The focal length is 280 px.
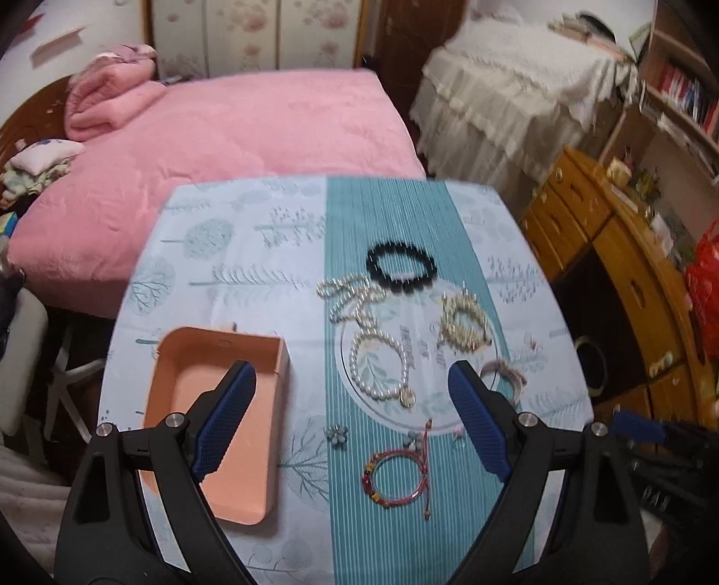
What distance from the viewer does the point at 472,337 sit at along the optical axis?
328 millimetres

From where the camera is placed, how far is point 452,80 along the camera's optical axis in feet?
4.37

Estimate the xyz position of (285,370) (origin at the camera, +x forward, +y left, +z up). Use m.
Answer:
(0.273, 0.076, -0.081)

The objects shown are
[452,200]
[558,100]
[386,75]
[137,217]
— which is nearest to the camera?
[452,200]

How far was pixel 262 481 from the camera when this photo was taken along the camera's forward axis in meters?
0.21

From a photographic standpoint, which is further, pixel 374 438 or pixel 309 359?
pixel 309 359

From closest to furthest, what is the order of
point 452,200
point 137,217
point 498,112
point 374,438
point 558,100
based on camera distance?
point 374,438
point 452,200
point 137,217
point 558,100
point 498,112

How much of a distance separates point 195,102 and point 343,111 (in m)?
0.88

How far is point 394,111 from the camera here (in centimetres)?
104.1

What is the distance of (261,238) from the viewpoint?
0.38 meters

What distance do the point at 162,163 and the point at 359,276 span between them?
2.775 feet

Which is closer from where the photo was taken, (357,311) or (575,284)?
(357,311)

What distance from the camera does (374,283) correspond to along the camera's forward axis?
357 mm

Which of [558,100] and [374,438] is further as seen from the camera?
[558,100]

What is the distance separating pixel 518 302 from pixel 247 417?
387 millimetres

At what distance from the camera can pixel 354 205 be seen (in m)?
0.44

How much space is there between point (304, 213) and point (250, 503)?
39.5 cm

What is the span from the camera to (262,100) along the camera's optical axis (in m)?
1.04

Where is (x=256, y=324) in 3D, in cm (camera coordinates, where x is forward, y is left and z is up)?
(30.6, 11.8, -3.8)

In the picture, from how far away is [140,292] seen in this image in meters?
0.30

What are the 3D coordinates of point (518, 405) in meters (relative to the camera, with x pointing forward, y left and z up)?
(0.282, -0.195, -0.140)

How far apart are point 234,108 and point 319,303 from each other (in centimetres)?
118.4

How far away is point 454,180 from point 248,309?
1479 mm
